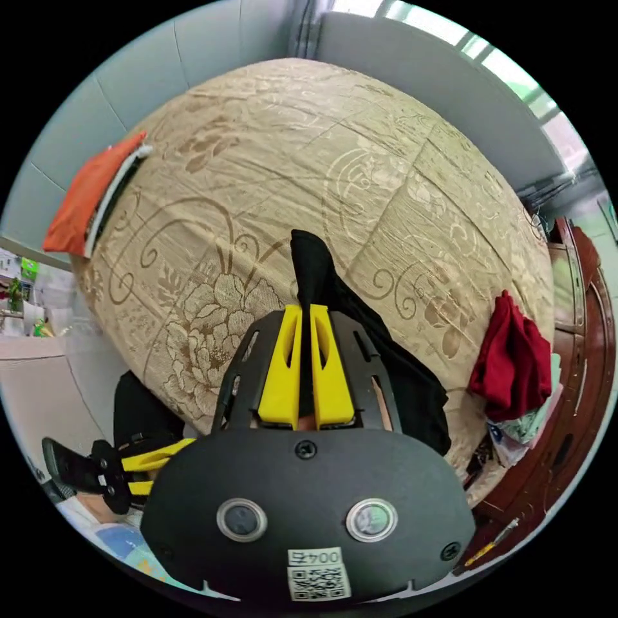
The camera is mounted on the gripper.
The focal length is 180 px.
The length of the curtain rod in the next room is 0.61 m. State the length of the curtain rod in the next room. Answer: 0.61 m
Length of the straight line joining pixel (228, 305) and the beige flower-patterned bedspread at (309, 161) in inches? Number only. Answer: 19.2
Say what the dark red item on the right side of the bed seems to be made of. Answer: It seems to be made of soft fabric.
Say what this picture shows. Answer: It shows a gripper with yellow fingers holding black fabric over a bed with a patterned beige cover, with other folded cloth items lying nearby.
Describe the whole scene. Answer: A fisheye view shows a bed with a beige floral cover, with a dark gripper with yellow fingers holding a piece of black fabric over it. Folded orange and dark fabric lies near the left edge of the bed, and a dark red cloth item lies on the right. A second gripper with yellow fingers is at the lower left, and there are pale walls and windows around the bed.
